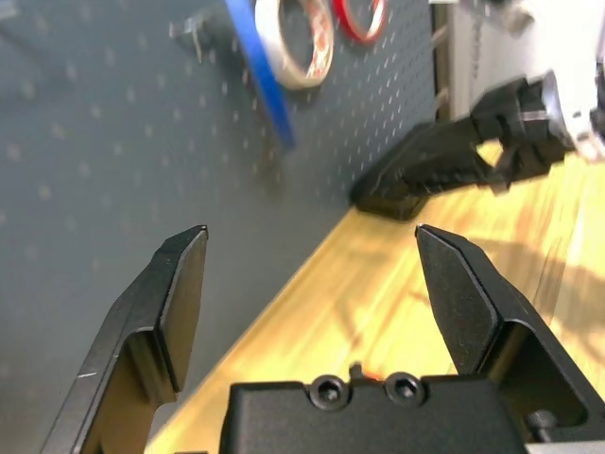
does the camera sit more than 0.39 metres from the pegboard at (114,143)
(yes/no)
no
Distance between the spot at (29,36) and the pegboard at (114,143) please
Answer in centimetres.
6.1 centimetres
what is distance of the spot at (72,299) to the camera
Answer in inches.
8.4 inches
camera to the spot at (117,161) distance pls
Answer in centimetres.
21.7 centimetres
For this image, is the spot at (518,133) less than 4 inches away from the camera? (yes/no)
no
